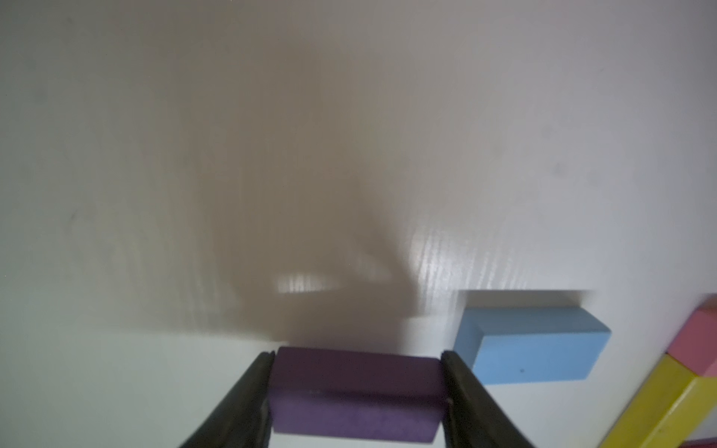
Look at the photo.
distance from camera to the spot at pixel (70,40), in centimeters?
6.2
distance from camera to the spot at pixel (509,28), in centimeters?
7.0
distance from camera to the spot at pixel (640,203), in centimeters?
9.6
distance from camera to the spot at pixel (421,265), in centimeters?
9.8
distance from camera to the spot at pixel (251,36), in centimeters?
6.5
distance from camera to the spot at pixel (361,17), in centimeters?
6.6
